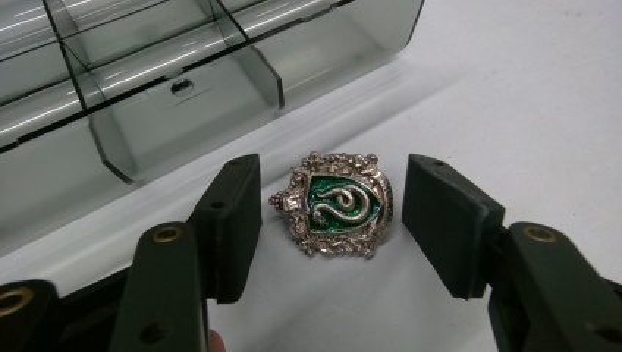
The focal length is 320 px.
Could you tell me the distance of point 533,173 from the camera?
0.12 metres

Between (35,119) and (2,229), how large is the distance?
52 millimetres

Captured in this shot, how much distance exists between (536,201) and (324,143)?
0.260ft

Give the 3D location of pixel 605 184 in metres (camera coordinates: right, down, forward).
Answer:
(0.108, 0.003, 0.116)

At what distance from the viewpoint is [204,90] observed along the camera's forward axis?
3.56 inches

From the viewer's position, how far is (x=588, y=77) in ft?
0.46

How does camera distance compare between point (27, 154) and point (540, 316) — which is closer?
point (540, 316)

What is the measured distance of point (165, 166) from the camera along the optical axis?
113 mm

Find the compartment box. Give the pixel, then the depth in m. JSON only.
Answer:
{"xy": [147, 94], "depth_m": 0.081}

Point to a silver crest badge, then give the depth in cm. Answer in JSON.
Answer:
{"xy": [335, 203], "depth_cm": 10.3}

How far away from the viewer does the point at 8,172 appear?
0.253 ft

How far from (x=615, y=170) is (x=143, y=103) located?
162 mm

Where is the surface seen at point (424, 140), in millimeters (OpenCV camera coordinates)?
(45, -14, 125)

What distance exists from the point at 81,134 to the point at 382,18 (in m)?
0.10

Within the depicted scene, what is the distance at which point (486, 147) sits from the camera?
12.4 centimetres

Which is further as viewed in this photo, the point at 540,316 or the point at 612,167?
the point at 612,167

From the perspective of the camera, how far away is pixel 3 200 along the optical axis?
0.275ft

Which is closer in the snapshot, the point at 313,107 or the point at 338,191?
the point at 338,191

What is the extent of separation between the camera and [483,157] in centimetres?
12.1
